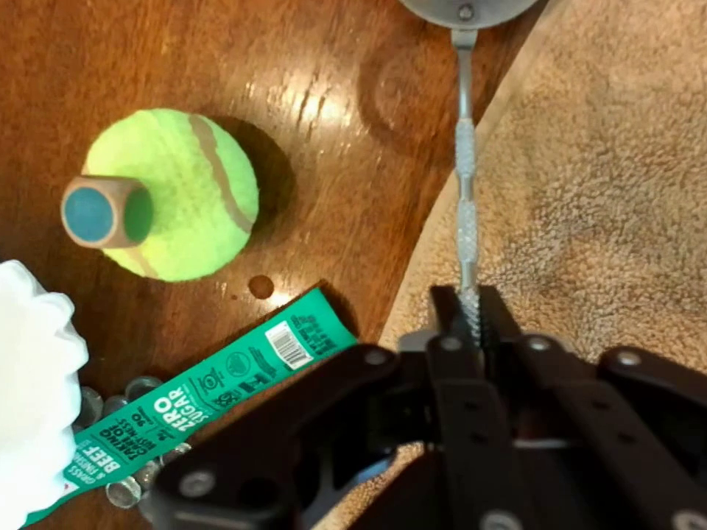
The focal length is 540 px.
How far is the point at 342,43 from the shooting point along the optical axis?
0.214 meters

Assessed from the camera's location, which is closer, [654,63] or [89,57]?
[654,63]

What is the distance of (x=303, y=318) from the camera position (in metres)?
0.232

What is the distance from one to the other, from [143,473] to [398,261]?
167 millimetres

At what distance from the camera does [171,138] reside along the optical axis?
0.182 m

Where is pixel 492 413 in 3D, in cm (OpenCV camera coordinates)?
(2.5, 2.6, 9.5)

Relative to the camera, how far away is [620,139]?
19.9cm

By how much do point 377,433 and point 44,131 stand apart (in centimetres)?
21.1

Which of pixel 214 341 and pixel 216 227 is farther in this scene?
pixel 214 341

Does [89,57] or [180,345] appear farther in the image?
[180,345]

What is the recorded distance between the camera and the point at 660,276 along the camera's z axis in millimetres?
210

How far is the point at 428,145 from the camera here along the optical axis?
0.218m

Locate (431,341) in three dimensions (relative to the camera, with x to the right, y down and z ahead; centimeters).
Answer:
(1.9, 1.9, 13.0)

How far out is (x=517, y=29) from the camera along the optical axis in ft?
0.665

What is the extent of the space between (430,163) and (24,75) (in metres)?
0.180

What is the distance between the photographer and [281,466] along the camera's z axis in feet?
0.294

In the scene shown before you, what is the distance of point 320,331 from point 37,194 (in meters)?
0.146

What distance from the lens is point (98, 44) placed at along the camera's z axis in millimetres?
230

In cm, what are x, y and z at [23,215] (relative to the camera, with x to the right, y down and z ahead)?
(-15.4, -2.3, 25.5)

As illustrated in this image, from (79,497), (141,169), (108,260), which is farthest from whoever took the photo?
(79,497)

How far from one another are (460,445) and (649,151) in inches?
6.35

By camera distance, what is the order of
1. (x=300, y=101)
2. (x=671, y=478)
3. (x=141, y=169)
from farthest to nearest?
(x=300, y=101) → (x=141, y=169) → (x=671, y=478)

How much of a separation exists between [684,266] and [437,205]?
98 millimetres
